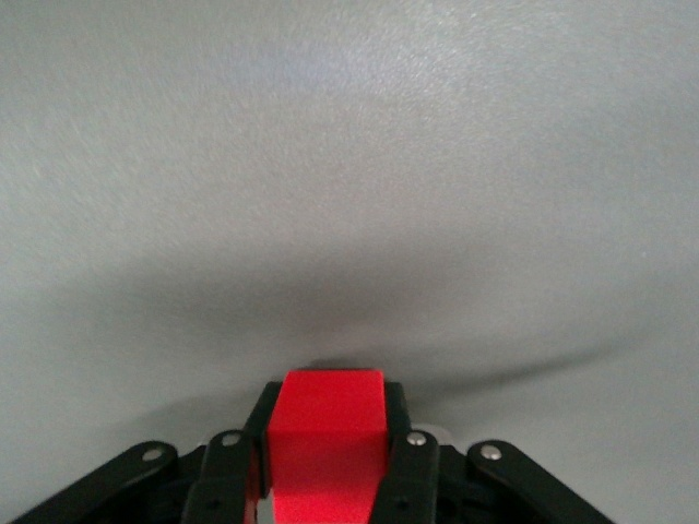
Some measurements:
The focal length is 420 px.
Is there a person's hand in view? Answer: No, there's no hand in the picture.
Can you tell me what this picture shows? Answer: A black gripper holds a bright red block in front of a plain, light grey surface with soft shadows on it.
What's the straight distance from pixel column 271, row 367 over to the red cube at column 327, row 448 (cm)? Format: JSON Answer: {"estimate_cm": 5.2}
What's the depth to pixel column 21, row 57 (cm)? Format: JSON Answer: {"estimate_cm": 13.9}
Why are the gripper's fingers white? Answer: They're actually black.
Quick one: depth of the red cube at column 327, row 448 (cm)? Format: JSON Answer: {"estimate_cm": 11.6}
